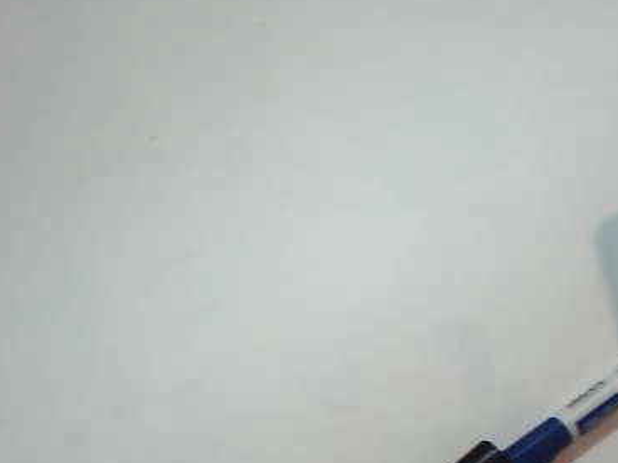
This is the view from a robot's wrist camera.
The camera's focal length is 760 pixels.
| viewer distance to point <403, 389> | 36.0 cm |
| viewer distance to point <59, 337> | 37.9 cm |
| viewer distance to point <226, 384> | 36.3 cm |
